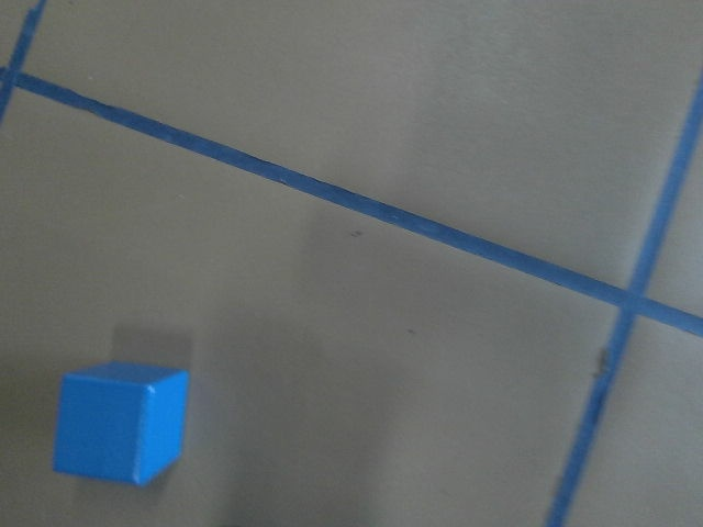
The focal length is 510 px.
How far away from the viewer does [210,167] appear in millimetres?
300

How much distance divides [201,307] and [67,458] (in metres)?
0.099

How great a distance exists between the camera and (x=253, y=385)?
291mm

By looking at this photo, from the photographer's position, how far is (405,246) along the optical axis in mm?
289

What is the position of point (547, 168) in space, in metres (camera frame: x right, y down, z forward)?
(0.108, -0.052, 0.283)

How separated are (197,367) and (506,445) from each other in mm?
179

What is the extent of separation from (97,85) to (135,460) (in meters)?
0.220

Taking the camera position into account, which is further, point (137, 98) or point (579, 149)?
point (137, 98)

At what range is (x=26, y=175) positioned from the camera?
1.015 ft

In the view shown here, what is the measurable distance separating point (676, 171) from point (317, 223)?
199mm

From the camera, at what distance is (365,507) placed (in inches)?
11.09

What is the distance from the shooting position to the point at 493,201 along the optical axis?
0.286 m

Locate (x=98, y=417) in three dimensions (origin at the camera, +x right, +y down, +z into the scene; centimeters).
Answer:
(-11.8, 7.2, 23.5)

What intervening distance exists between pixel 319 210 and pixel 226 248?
5.9 cm

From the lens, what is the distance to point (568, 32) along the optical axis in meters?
0.286

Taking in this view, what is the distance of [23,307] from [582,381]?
32.6cm

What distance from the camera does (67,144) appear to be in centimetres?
30.8

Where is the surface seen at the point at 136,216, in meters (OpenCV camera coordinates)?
(-0.129, -0.027, 0.302)

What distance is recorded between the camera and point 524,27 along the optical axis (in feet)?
0.945

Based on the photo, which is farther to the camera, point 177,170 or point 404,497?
point 177,170
